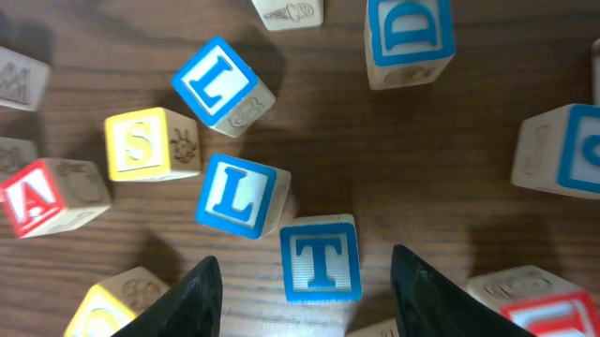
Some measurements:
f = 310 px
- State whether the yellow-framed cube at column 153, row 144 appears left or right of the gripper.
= left
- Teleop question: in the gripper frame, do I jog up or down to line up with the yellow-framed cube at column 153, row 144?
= up
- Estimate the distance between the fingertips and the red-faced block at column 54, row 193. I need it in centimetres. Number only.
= 12.3
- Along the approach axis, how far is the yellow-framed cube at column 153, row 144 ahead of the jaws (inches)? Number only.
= 2.1
